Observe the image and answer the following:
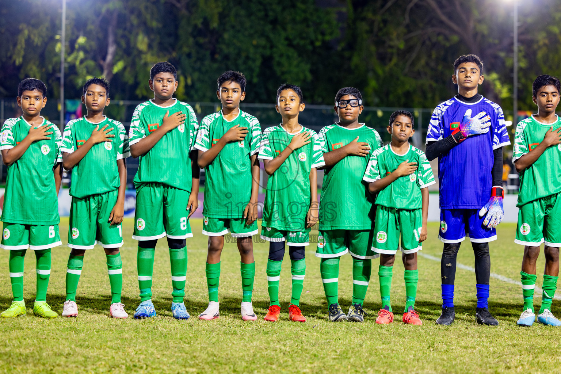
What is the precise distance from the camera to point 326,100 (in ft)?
159

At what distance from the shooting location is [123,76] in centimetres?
4331

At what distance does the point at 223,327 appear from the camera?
8.34m

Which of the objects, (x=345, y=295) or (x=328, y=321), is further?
(x=345, y=295)

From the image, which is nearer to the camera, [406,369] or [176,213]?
[406,369]

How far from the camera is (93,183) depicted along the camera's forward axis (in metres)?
8.84

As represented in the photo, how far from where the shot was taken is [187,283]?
12.1m

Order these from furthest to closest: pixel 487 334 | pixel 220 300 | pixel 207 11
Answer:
pixel 207 11
pixel 220 300
pixel 487 334

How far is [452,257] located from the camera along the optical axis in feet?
29.9

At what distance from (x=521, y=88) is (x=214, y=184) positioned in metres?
40.3

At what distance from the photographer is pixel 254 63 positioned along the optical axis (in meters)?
45.3

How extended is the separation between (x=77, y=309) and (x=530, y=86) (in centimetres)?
3935

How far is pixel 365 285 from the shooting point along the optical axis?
907cm

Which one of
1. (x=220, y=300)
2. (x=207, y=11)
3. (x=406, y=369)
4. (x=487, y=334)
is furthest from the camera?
(x=207, y=11)

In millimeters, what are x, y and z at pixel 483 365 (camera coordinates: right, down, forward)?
(1200, 1053, 6746)

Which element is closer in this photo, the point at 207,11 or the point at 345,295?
the point at 345,295

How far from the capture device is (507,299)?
11047 millimetres

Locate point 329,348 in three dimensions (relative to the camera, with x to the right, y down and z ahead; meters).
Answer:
(0.31, 1.04, 7.33)

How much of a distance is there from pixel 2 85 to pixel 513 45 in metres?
20.8

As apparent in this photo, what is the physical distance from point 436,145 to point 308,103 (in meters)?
40.7

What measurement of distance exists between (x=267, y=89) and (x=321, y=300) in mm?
38050

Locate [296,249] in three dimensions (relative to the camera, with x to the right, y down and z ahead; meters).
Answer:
(0.13, 0.49, 8.96)

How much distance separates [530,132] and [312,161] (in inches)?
71.5
